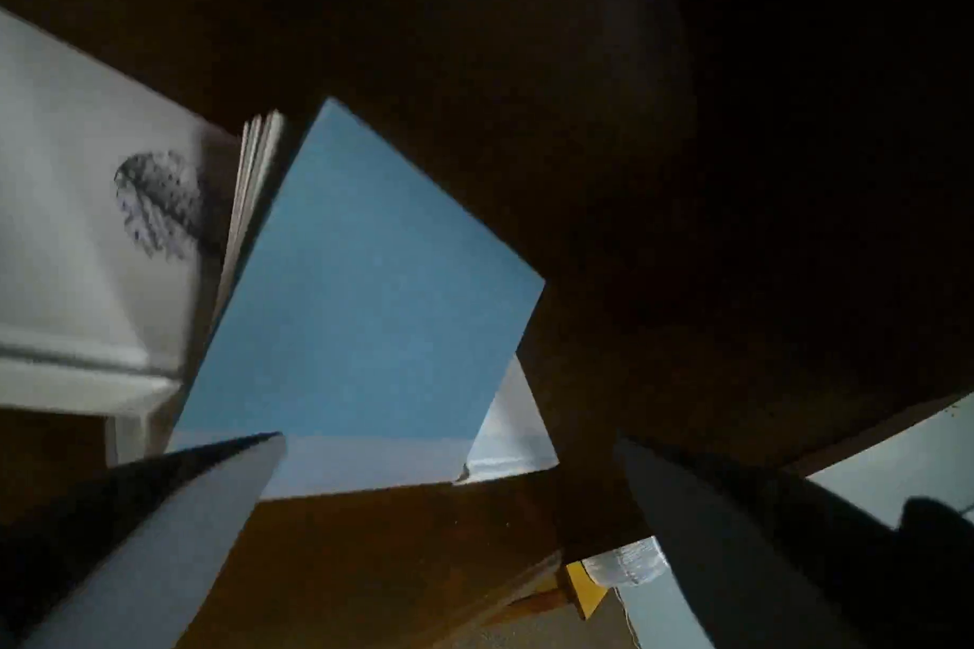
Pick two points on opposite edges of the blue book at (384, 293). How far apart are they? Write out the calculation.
True size: about 16.2 cm
Opposite edges: (294, 495), (434, 184)
Apparent size = sqrt((434 - 294)^2 + (495 - 184)^2) = 341 px
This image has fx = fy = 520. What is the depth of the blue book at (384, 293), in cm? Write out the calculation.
Depth = focal length * true size / apparent size = 520 * 16.2 / 341 = 24.7 cm
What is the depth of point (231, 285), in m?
0.175
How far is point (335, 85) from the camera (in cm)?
27.8
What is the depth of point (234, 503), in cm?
9.2
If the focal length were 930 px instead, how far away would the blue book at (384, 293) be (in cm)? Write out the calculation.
Depth = focal length * true size / apparent size = 930 * 16.2 / 341 = 44.2 cm
